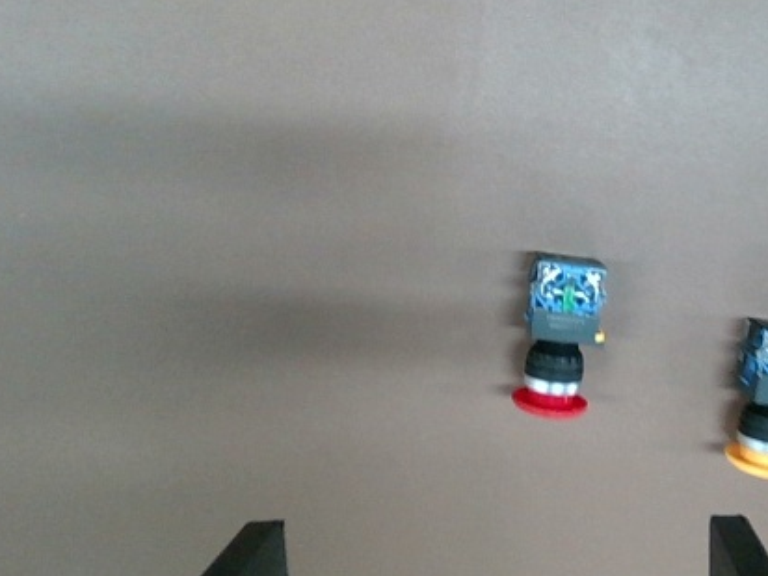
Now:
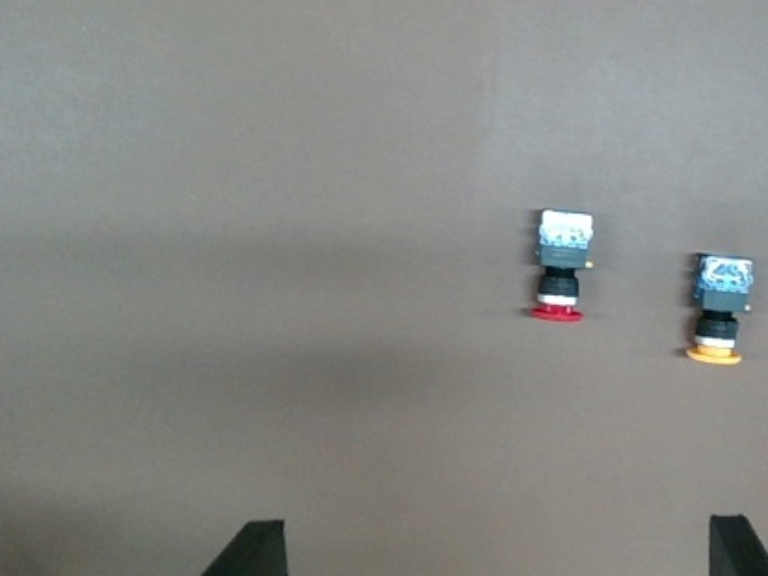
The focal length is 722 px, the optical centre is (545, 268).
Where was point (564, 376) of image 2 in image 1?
[554, 475]
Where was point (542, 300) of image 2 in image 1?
[532, 383]
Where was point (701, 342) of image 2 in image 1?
[748, 445]
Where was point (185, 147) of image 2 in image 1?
[9, 141]
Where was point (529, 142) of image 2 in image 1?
[520, 154]
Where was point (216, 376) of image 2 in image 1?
[67, 463]
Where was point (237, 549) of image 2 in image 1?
on the gripper
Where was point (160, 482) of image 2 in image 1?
out of view
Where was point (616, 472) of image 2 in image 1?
out of view
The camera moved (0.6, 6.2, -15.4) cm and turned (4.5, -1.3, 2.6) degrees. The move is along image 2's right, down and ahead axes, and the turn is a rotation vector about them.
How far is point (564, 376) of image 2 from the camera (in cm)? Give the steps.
Match in image 1: (554, 475)
Lens distortion: small
Without the rotation = (554, 475) rotated by (-4.5, 1.3, -2.6) degrees = (582, 537)
Disparity in y = 537 - 376 = 161 px
Pixels from centre = 537 - 268 = 269 px
Depth = (focal length * move down - pixels from centre * move ahead) / disparity = (722 * 6.2 - 269 * (-15.4)) / 161 = (4476.4 - (-4142.6)) / 161 = 8619 / 161 = 53.5 cm
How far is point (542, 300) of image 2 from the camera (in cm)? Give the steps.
Match in image 1: (532, 383)
Lens distortion: small
Without the rotation = (532, 383) rotated by (-4.5, 1.3, -2.6) degrees = (555, 442)
Disparity in y = 442 - 300 = 142 px
Pixels from centre = 442 - 268 = 174 px
Depth = (focal length * move down - pixels from centre * move ahead) / disparity = (722 * 6.2 - 174 * (-15.4)) / 142 = (4476.4 - (-2679.6)) / 142 = 7156 / 142 = 50.4 cm
